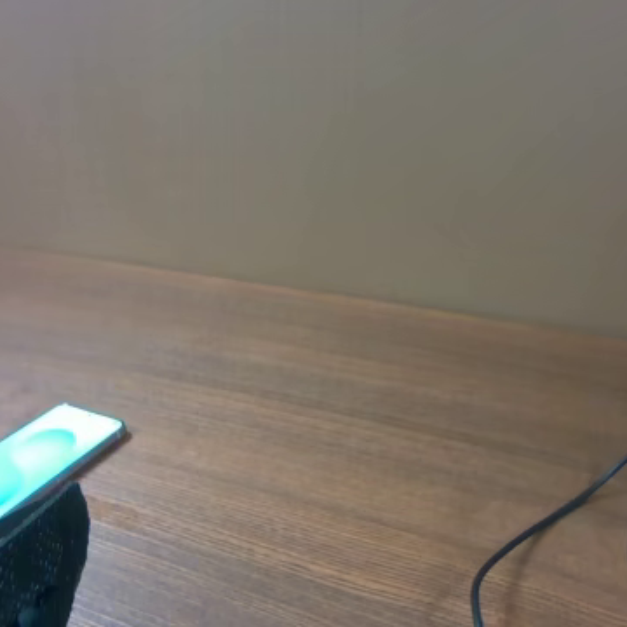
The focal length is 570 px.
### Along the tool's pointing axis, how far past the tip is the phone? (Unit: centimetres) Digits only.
21.8

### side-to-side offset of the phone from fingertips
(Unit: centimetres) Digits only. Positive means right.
-22.2

